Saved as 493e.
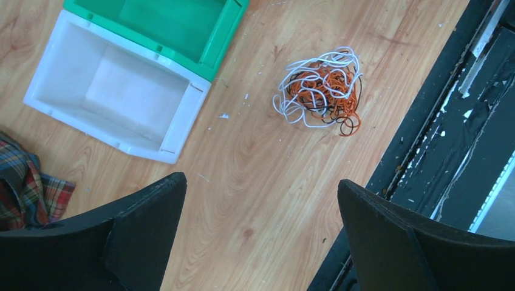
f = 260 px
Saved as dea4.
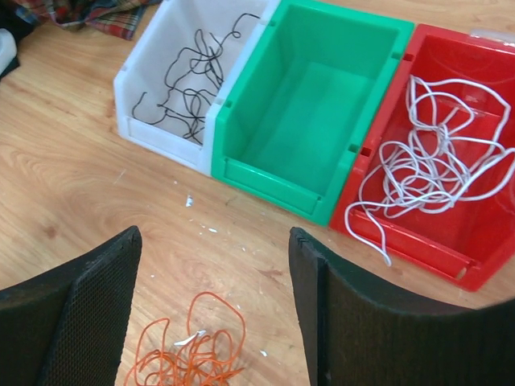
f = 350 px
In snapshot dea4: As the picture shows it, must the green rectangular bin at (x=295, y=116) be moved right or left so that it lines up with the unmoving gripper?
left
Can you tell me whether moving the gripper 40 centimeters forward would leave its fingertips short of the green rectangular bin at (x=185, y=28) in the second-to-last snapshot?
no
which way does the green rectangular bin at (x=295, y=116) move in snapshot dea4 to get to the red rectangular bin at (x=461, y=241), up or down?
down
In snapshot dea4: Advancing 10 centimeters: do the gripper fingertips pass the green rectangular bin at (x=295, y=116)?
no
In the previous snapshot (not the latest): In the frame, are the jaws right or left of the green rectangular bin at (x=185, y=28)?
right
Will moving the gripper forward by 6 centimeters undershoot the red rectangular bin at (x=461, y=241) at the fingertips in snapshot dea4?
yes
